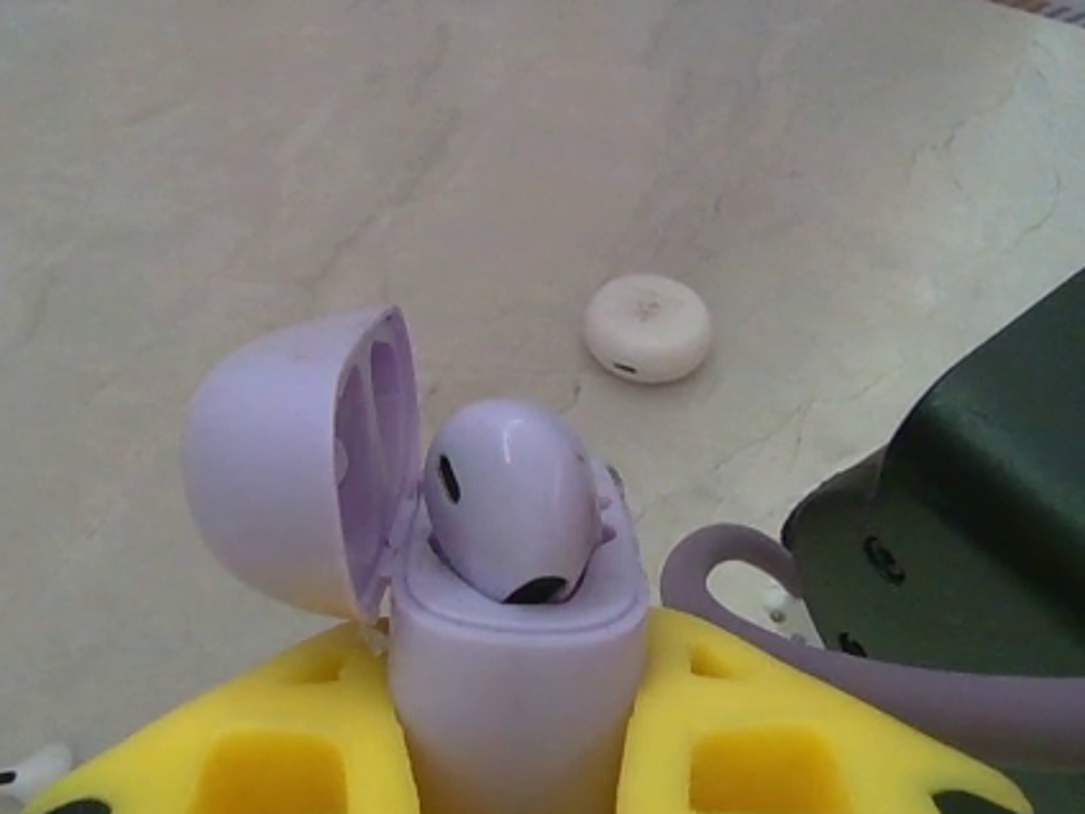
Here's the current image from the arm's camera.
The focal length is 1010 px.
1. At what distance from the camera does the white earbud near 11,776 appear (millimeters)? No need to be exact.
~264 mm.
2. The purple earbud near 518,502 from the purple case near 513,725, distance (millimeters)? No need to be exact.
~15 mm.
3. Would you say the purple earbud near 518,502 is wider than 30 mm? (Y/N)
N.
